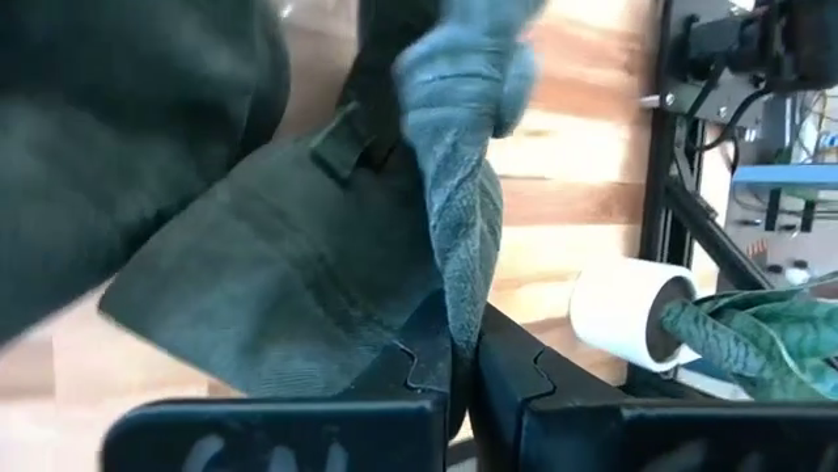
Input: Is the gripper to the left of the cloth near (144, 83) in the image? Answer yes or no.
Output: No
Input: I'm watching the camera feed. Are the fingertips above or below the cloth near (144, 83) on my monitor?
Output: Below
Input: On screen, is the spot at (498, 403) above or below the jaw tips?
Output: Below
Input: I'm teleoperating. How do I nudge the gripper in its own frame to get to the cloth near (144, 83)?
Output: Left 14.1 centimeters; up 5.7 centimeters; forward 11.4 centimeters
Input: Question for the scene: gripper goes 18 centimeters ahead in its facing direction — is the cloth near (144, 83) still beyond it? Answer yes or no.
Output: No
